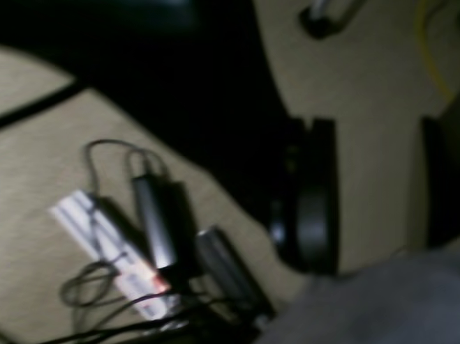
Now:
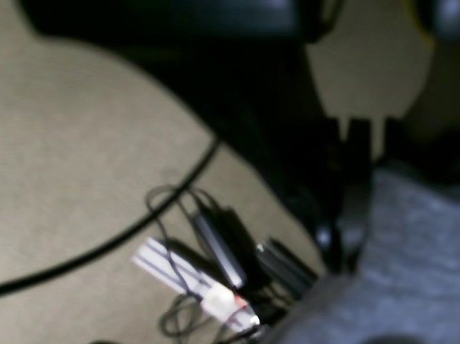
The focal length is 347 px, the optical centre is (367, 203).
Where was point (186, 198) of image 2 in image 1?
[136, 157]
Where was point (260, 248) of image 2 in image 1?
[202, 234]
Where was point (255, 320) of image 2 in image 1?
[169, 311]
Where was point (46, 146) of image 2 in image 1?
[5, 64]
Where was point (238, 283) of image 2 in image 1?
[164, 265]
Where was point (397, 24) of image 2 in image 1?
[410, 45]
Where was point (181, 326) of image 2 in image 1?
[86, 297]
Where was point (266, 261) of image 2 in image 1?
[204, 250]
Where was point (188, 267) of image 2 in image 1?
[113, 233]
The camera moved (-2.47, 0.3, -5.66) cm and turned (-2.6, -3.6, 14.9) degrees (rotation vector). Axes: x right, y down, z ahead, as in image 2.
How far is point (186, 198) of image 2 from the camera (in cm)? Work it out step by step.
Same point in image 1: (136, 157)
Lens distortion: too large to triangulate
Depth by eye ≈ 87.3 cm
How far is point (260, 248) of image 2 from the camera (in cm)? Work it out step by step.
Same point in image 1: (202, 234)
Lens distortion: too large to triangulate
Depth by eye ≈ 82.8 cm
